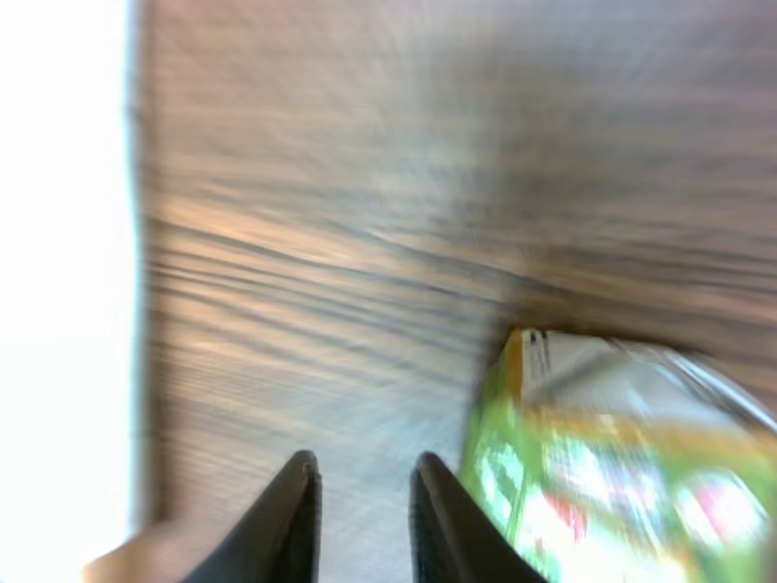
Measured along the approach axis, the fingertips are short of the green tea carton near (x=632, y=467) by 2.2 cm.
Compared with the jaws, the green tea carton is off to the right.
